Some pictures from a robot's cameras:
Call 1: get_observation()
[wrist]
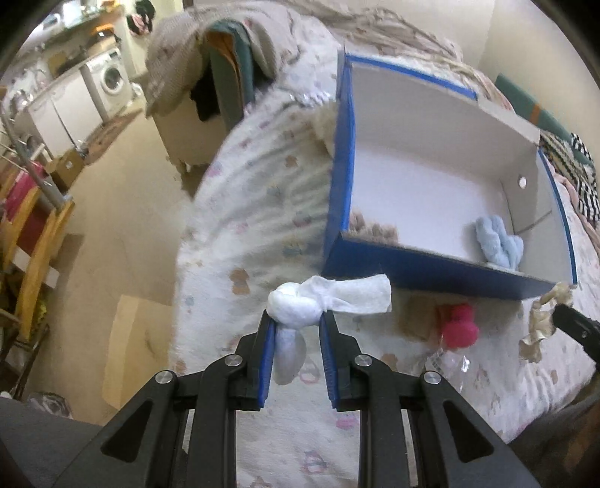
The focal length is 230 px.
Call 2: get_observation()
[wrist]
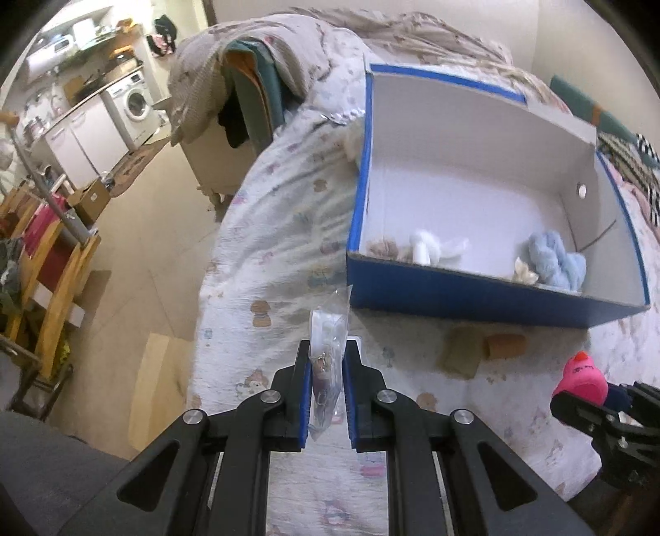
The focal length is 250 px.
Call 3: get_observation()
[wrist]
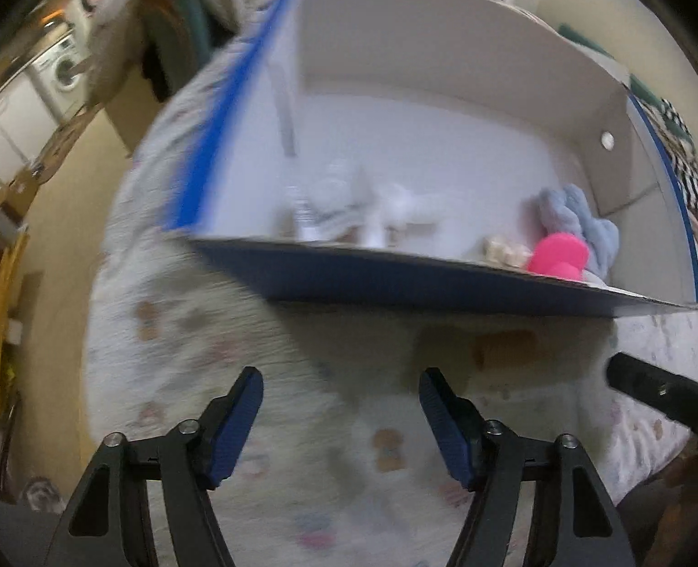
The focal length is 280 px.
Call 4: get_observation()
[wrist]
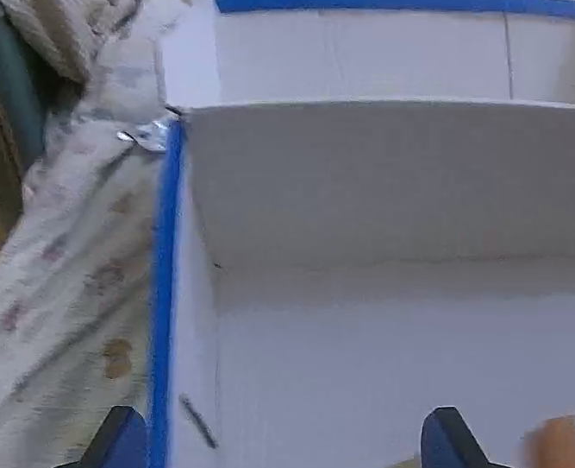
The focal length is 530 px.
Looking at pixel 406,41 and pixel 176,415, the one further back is pixel 406,41.
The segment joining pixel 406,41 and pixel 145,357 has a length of 321 millimetres.
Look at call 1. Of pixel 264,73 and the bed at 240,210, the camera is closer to the bed at 240,210.
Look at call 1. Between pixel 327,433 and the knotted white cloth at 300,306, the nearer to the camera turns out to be the knotted white cloth at 300,306.
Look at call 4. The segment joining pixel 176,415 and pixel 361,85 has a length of 331 millimetres.
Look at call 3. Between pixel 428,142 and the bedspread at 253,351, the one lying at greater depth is pixel 428,142.
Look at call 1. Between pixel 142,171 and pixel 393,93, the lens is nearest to pixel 393,93.
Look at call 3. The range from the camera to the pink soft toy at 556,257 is 145 millimetres.
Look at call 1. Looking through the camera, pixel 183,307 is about 213 millimetres away.
